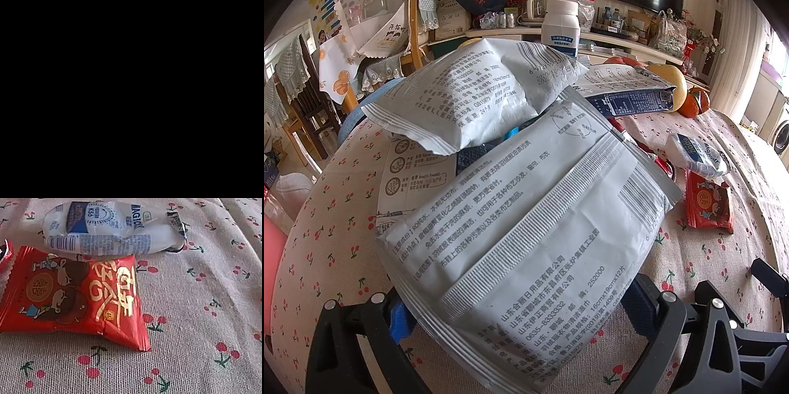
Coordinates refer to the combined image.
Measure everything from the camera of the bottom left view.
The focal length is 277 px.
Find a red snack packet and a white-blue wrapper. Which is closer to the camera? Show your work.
Red snack packet: pixel (76, 303), depth ≈ 12.7 cm
White-blue wrapper: pixel (112, 230), depth ≈ 16.2 cm
Comparison: 12.7 < 16.2
Answer: red snack packet
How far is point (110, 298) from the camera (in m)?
0.128
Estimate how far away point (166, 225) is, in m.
0.165
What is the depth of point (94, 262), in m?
0.131
